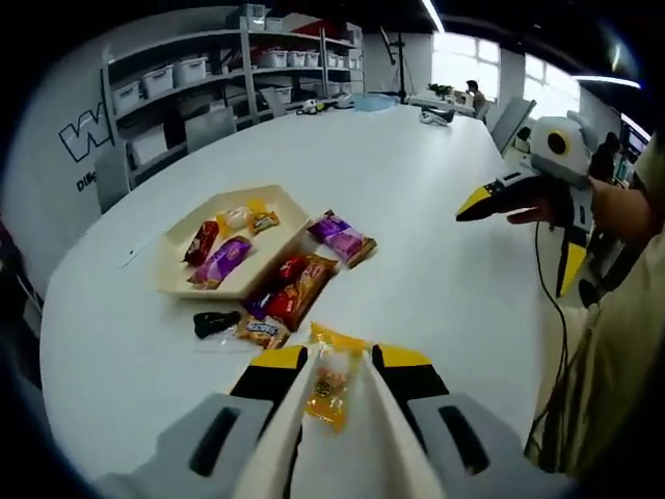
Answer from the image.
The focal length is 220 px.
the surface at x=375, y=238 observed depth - 26 cm.
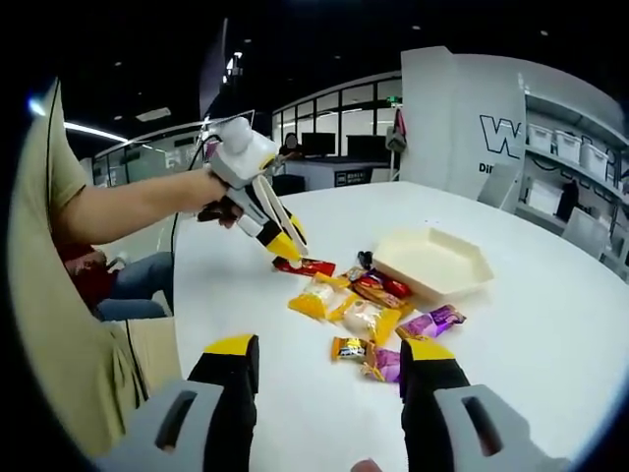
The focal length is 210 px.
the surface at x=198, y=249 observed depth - 39 cm.
